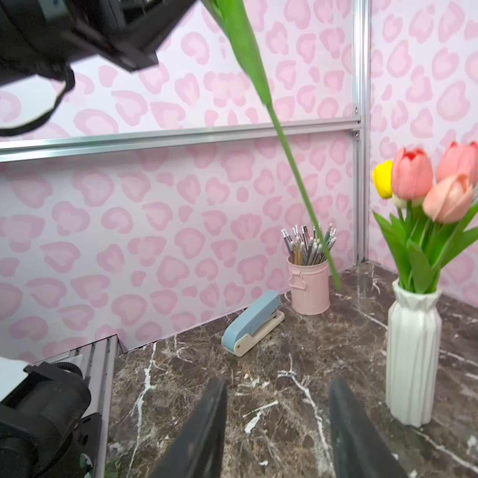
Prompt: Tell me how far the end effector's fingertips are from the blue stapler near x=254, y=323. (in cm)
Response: About 44.7 centimeters

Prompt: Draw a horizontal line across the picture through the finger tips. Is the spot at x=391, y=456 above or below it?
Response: Below

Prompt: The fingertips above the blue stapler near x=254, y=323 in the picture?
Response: No

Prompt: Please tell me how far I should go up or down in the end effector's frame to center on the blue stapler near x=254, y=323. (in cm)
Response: Down by 28.6 centimeters

